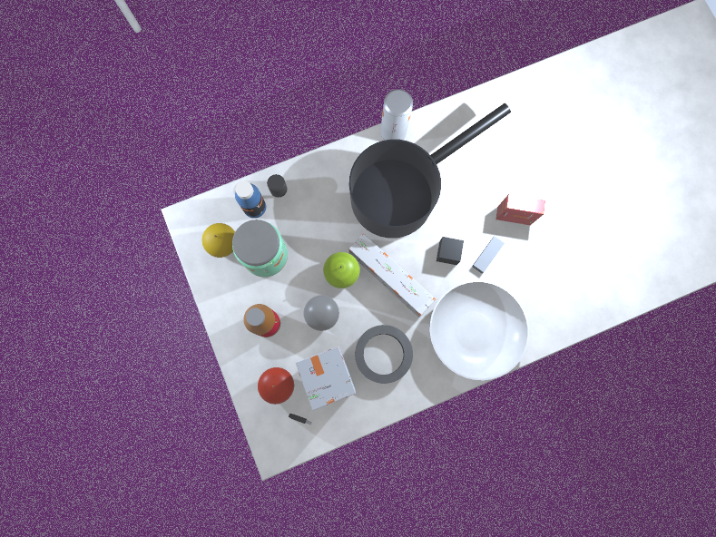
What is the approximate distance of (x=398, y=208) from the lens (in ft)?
3.719

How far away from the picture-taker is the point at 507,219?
112.3 cm

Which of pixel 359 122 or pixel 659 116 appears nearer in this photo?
pixel 659 116

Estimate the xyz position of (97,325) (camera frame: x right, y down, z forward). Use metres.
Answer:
(-0.881, 0.192, 1.933)

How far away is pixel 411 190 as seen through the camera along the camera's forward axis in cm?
114.0

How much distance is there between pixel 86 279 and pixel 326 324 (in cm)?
127.1

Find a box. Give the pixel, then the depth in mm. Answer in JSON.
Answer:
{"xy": [391, 275], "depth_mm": 1068}

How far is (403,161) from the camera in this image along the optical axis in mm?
1151

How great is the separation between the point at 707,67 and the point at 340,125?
1185 mm

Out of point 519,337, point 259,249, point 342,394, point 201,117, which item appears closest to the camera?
point 342,394

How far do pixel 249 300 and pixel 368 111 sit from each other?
1.193 metres

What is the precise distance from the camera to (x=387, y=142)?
1.069 m

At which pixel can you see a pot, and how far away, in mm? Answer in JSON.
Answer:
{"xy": [404, 180], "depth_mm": 1144}

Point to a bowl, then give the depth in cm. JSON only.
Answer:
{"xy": [479, 330], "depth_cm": 109.2}

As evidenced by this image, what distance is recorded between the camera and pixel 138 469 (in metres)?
1.852

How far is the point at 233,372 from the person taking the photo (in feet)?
3.536

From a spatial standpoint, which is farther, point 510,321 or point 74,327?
point 74,327

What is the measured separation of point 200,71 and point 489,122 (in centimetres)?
141.4

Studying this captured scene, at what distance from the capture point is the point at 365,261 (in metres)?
1.073

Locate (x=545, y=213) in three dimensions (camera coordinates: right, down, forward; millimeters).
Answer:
(376, -110, 1138)
